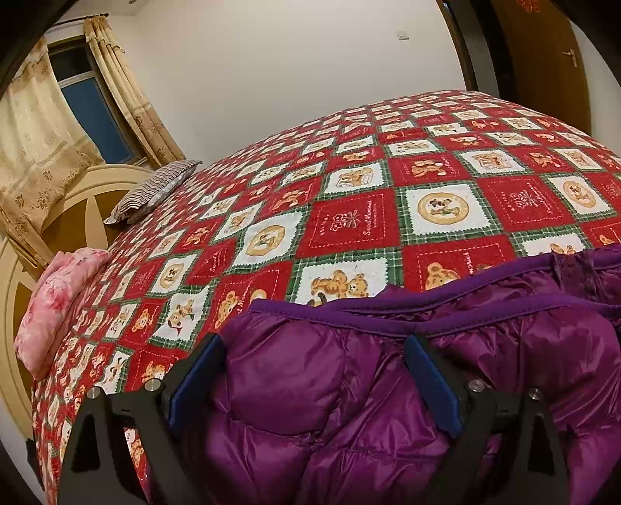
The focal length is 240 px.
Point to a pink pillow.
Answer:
(54, 303)

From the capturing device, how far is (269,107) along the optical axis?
4.985 ft

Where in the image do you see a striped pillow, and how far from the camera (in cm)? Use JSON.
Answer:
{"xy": [151, 190], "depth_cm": 97.7}

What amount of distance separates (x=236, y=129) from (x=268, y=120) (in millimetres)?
271

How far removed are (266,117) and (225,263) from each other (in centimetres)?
175.6

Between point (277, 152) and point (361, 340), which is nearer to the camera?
point (361, 340)

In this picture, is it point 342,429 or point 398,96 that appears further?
point 398,96

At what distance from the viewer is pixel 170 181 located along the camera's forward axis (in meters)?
1.080

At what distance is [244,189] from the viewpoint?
1.567 ft

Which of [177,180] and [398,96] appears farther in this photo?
[398,96]

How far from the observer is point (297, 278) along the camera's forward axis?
0.674 ft

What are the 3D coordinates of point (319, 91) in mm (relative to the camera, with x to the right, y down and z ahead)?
(47, -1309, 1435)

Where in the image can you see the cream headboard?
(9, 279)

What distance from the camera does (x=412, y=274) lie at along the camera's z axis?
158mm

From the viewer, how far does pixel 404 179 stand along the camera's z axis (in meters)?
0.257

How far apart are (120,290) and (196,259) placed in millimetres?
253

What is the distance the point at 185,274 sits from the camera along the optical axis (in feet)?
1.009

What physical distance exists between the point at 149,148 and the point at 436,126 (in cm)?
177.1

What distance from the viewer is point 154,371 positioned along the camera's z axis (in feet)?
0.632

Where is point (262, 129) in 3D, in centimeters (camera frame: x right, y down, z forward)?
(-40.0, -109.1, 163.2)
